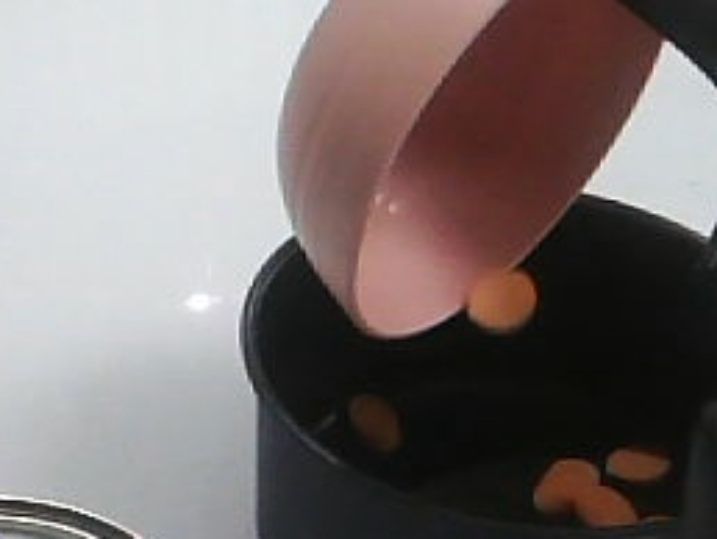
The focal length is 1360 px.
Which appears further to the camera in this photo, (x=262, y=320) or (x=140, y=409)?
(x=140, y=409)

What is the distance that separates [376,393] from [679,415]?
10.8cm

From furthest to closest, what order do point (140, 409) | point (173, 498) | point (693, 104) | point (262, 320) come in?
1. point (693, 104)
2. point (140, 409)
3. point (173, 498)
4. point (262, 320)

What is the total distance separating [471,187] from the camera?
0.419 m

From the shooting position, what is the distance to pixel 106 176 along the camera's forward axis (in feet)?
2.122

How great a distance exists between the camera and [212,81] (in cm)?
73.2

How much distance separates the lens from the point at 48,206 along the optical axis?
0.622m

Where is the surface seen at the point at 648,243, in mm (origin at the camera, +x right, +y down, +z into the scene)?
(96, -9, 455)

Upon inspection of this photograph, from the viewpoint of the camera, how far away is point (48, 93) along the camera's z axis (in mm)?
712

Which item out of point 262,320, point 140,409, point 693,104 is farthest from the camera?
point 693,104

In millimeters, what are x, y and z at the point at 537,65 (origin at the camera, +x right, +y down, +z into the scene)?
(55, -62, 413)

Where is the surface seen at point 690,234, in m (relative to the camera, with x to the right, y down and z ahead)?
(0.108, -0.012, 0.446)

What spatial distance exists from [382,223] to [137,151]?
0.955 ft

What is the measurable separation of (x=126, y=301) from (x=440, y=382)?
0.457ft

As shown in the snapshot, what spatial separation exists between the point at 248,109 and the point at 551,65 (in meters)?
0.319

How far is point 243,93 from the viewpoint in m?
0.722

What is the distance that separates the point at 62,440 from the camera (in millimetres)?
493

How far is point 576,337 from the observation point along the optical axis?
48.9 centimetres

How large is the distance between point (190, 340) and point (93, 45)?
11.00 inches

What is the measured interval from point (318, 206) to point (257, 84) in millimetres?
401

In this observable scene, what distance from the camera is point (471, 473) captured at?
48.5 cm

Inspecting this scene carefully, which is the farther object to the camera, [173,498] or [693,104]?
[693,104]
